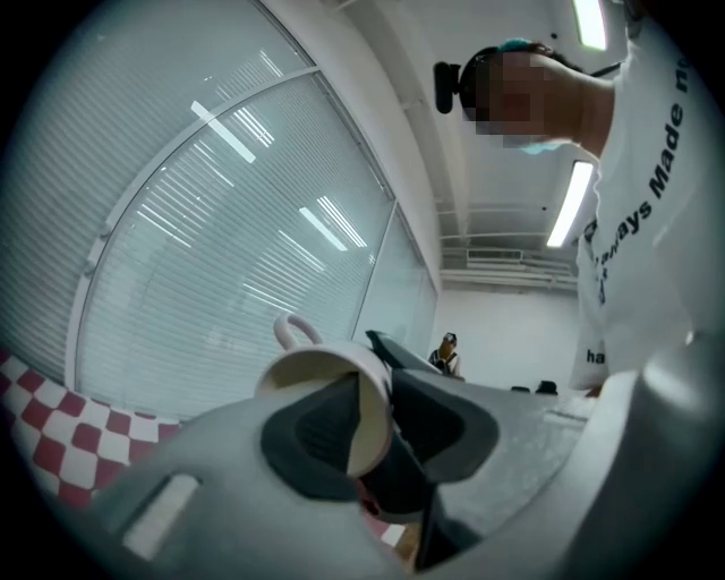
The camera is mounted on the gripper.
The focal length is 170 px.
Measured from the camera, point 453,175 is 71.0in away.
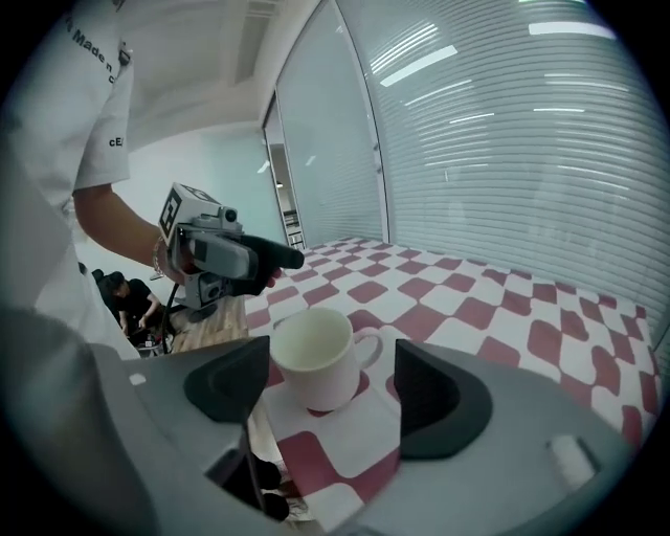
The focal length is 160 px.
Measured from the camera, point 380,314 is 11.2in away.
